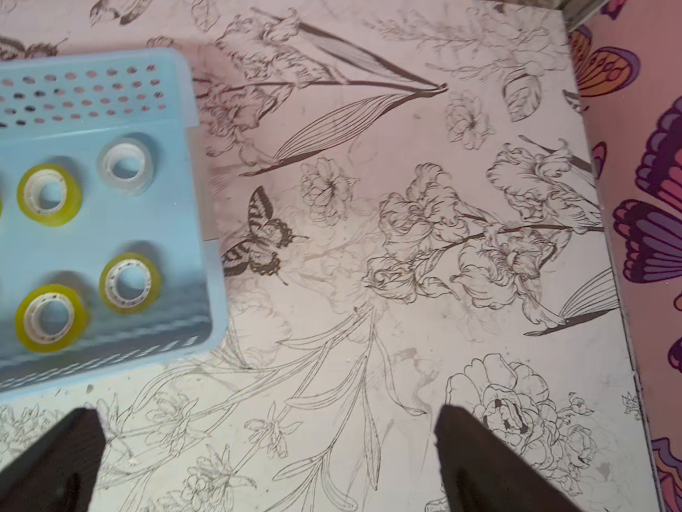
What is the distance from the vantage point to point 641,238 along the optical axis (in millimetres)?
460

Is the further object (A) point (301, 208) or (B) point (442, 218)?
(B) point (442, 218)

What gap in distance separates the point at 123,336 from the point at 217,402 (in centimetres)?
9.2

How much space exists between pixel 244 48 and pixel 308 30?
0.246ft

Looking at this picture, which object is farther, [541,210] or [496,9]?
[496,9]

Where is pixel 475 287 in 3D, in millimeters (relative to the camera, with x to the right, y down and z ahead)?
(123, 26, 378)

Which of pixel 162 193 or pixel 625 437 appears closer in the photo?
pixel 162 193

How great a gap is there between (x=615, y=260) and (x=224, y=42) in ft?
1.631

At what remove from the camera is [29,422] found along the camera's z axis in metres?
0.243

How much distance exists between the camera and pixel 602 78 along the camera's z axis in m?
0.497

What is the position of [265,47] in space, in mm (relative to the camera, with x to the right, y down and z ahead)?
(-81, -207, 357)

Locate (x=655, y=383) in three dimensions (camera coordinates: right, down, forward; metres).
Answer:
(0.312, 0.118, 0.452)

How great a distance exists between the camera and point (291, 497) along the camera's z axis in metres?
0.295

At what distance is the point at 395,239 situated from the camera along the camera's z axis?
1.189 feet

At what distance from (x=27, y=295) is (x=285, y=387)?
0.227 metres

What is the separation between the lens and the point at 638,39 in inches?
18.03

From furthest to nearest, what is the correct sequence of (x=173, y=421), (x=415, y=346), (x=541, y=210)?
(x=541, y=210)
(x=415, y=346)
(x=173, y=421)

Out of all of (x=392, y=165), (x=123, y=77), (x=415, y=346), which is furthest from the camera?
(x=392, y=165)

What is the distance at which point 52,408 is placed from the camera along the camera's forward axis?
24.9 centimetres

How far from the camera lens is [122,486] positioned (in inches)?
10.11

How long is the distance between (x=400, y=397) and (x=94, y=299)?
27.4 centimetres

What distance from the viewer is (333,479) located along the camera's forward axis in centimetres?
30.7

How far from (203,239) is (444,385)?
24.6 cm
